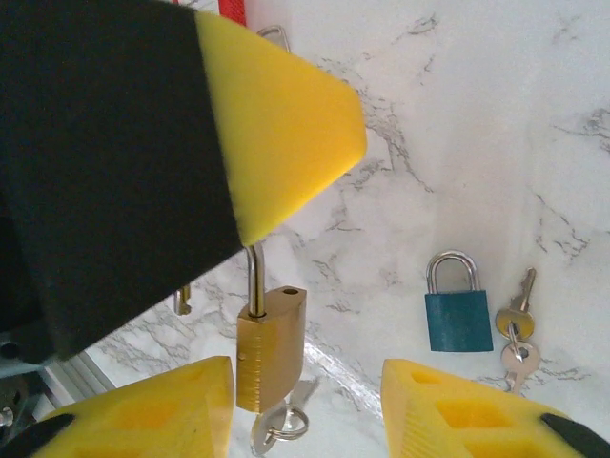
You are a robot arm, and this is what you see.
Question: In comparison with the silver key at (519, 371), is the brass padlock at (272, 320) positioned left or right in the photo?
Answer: left

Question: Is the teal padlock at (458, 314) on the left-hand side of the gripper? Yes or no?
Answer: no

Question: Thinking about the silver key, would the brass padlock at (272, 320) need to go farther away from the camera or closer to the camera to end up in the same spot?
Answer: farther

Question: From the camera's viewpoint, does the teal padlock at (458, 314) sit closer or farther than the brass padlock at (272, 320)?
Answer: farther

